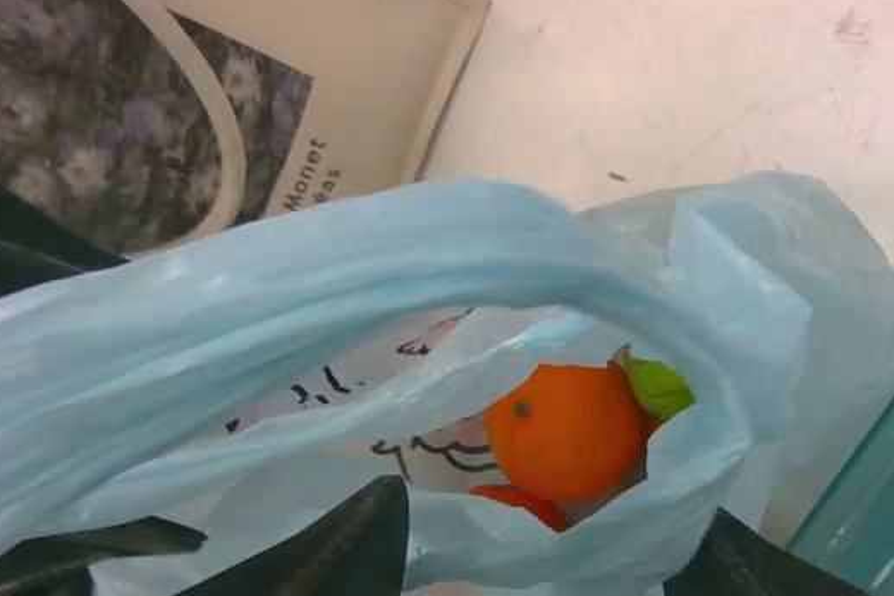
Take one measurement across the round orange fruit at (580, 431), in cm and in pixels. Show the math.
Actual span: about 7.0 cm
Edge pixels: (489, 434), (644, 430)
Apparent span = sqrt((644 - 489)^2 + (434 - 430)^2) = 155 px
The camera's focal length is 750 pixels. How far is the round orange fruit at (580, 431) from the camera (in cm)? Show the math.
Depth = focal length * actual span / apparent span = 750 * 7.0 / 155 = 33.9 cm
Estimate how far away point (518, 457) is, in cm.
33.5
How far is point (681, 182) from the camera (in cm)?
37.7
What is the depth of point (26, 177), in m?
0.36
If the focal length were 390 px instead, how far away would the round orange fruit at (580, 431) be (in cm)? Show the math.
Depth = focal length * actual span / apparent span = 390 * 7.0 / 155 = 17.6 cm
